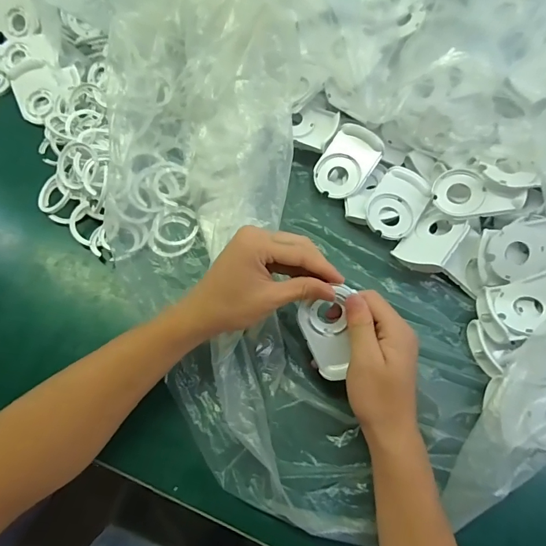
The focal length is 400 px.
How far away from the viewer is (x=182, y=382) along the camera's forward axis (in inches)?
14.57

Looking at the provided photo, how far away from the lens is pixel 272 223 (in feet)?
1.378

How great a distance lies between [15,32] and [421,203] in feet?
1.951

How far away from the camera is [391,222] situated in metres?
0.446

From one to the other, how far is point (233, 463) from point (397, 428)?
0.468ft

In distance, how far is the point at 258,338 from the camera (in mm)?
385

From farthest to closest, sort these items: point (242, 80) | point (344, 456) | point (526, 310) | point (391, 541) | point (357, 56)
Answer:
point (357, 56) > point (242, 80) > point (526, 310) > point (344, 456) > point (391, 541)

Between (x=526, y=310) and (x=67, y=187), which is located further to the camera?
(x=67, y=187)

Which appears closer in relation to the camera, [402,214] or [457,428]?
[457,428]

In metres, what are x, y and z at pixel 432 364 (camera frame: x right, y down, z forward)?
(0.150, 0.086, 0.379)

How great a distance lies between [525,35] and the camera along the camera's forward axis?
455 mm

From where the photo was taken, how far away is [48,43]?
0.530m

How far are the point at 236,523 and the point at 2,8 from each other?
2.331 feet

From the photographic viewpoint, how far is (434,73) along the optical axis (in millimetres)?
451

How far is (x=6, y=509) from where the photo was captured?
0.297m

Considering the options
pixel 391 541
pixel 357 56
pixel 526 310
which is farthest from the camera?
pixel 357 56

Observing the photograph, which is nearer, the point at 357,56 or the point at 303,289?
the point at 303,289

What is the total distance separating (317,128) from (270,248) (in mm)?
234

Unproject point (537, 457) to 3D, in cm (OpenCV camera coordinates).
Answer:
(22.9, 16.0, 35.0)

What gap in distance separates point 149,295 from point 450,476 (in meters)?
0.313

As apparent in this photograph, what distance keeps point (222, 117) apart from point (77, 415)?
32.6cm

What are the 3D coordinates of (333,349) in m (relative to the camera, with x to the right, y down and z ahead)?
(0.052, 0.066, 0.350)

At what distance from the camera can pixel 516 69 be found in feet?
1.446
